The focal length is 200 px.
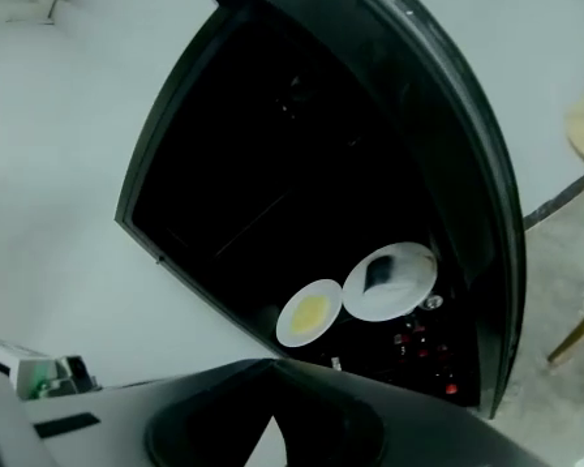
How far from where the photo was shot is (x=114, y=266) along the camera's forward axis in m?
0.308

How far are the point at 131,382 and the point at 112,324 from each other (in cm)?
11.2

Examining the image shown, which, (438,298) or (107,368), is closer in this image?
(107,368)

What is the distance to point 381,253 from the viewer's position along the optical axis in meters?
0.320

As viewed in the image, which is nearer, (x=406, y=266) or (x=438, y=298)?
(x=406, y=266)

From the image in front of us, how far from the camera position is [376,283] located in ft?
0.893

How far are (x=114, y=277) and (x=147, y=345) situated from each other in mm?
153

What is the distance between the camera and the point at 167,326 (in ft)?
1.076

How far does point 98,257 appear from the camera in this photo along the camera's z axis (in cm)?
29.0

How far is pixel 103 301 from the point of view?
0.845 feet

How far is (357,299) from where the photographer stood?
0.286 metres

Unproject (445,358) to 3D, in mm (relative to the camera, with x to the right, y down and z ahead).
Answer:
(412, 306, 383)

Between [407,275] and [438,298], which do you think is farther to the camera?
[438,298]

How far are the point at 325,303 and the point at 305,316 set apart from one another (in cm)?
4.7

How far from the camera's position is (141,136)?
190 millimetres

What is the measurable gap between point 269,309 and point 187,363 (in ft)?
0.681

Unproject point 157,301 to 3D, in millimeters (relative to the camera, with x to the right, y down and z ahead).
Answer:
(-283, 136, 341)

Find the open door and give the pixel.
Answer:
[450,133]
